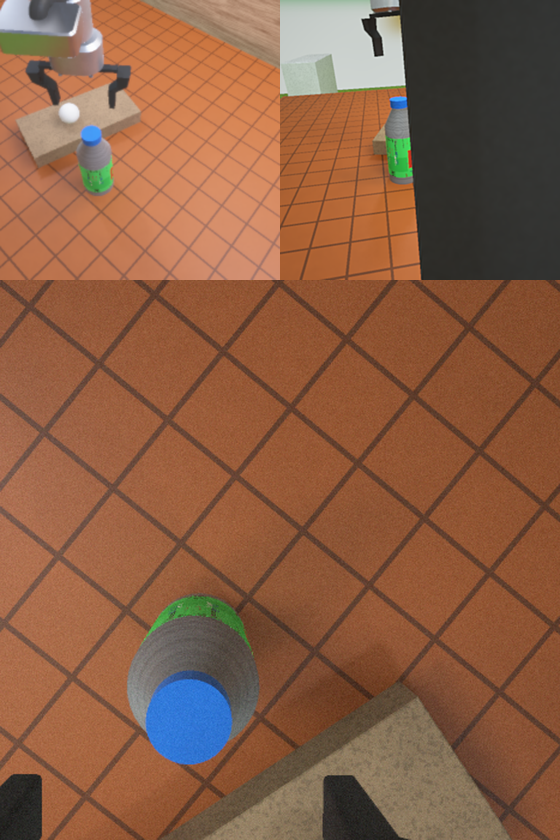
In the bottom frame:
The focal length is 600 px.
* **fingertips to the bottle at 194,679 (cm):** 6.9
